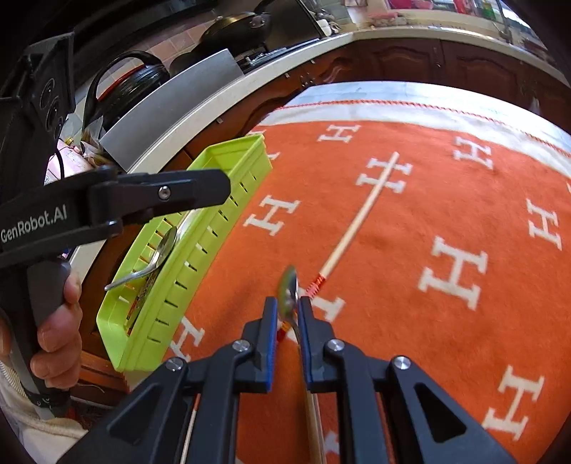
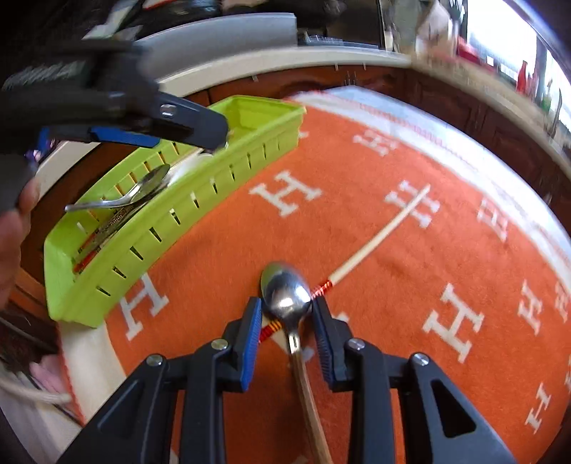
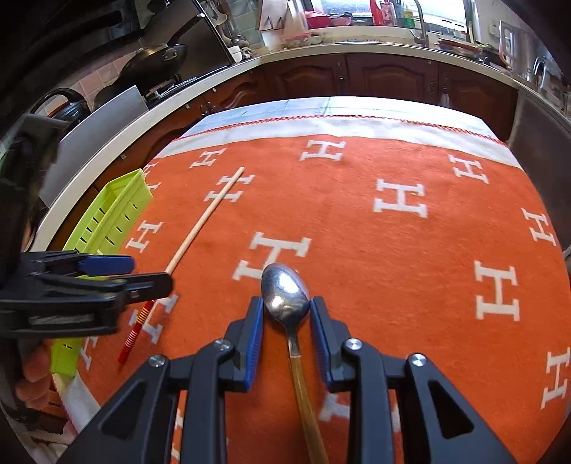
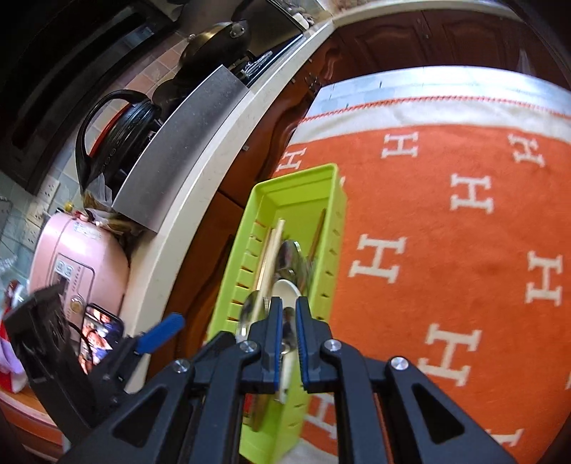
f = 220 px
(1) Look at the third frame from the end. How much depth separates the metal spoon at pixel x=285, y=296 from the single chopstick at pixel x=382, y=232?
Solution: 1.3 in
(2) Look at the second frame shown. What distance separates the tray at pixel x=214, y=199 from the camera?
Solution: 6.9 in
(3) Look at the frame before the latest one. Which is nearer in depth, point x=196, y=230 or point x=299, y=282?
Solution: point x=299, y=282
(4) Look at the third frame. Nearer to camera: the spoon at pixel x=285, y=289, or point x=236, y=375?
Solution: point x=236, y=375
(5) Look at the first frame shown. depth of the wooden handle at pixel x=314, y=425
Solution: 3.9 in
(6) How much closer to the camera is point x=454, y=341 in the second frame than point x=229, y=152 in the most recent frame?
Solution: 8.3 in
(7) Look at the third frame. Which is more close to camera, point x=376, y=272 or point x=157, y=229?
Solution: point x=376, y=272
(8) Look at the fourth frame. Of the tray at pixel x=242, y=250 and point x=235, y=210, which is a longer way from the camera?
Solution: point x=235, y=210
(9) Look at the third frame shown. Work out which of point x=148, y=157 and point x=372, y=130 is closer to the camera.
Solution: point x=372, y=130
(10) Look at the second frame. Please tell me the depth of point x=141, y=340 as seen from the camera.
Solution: 4.6 in
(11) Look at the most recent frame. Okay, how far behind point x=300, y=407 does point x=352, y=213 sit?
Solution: 3.0 in
